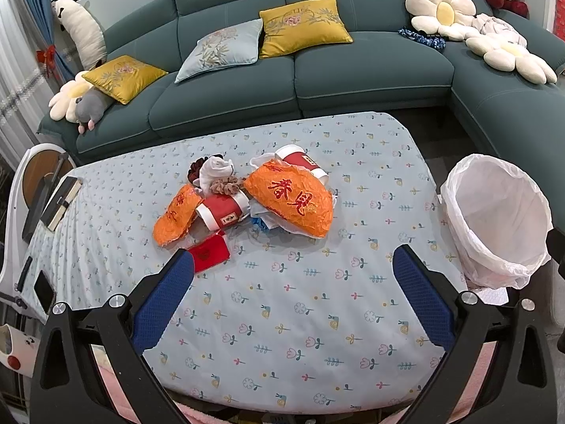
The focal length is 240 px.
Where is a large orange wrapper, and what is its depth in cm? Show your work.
Pixel: (287, 190)
Endpoints: (256, 170), (332, 217)
Span in pixels = √((332 - 256)² + (217 - 170)²) = 89 px
True span ≈ 14.1 cm
Distance from the camera = focal length · true span / span in pixels = 240 · 14.1 / 89 = 38.0 cm
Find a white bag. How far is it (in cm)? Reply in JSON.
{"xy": [498, 213], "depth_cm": 41.2}
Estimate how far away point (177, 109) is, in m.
0.98
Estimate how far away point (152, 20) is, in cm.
120.8
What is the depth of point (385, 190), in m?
0.41
